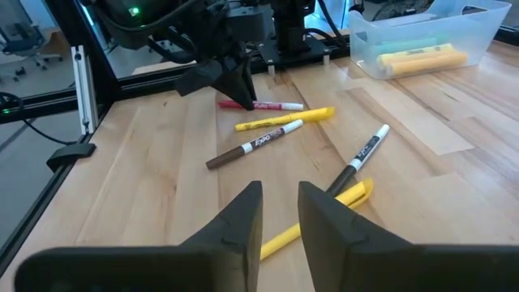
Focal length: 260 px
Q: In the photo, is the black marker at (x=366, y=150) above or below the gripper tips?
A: Above
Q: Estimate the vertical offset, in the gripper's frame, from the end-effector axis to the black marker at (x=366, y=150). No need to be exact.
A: Down 0.05 m
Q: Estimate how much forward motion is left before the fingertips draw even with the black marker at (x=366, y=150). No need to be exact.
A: 0.17 m
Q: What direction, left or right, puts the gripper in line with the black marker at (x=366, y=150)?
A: Right
